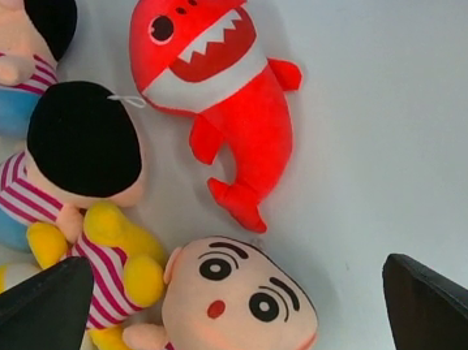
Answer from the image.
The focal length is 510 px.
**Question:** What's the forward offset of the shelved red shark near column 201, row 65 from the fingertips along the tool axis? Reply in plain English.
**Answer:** Estimated 26.7 cm.

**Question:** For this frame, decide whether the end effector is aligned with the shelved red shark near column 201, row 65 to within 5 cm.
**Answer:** nope

